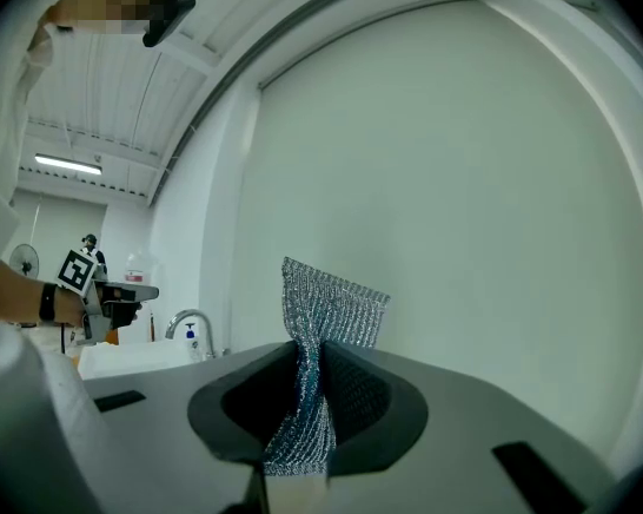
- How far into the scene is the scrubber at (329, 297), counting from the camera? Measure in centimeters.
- 11.6 cm
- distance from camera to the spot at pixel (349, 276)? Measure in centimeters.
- 46.2 cm
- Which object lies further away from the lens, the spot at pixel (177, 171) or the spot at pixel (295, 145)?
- The spot at pixel (177, 171)
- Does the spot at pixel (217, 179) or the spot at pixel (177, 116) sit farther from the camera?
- The spot at pixel (177, 116)
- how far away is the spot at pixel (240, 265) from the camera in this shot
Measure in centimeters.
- 74.8 cm
